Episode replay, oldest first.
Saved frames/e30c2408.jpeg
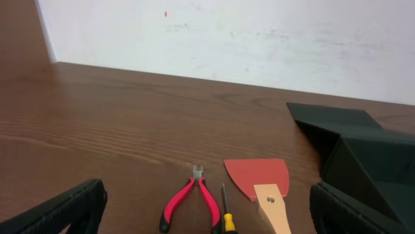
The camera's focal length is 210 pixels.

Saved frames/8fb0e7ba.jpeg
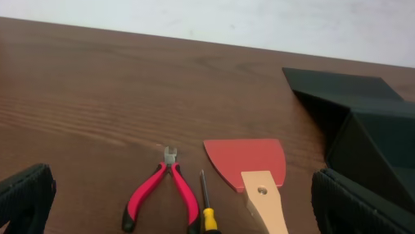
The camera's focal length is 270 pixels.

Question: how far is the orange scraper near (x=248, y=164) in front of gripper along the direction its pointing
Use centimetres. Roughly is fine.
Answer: 16 cm

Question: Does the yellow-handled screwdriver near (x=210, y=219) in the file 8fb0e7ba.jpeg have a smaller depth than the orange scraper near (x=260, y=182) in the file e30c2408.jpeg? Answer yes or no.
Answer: yes

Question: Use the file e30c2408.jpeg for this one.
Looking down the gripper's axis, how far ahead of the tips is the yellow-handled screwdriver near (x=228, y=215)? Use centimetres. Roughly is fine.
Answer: 11 cm

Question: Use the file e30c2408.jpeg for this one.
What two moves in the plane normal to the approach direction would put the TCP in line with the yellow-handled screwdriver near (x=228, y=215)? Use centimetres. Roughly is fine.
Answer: 2 cm to the right, then 15 cm down

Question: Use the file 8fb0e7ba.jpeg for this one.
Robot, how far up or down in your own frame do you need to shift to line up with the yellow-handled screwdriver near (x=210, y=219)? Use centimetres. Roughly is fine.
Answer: 15 cm down

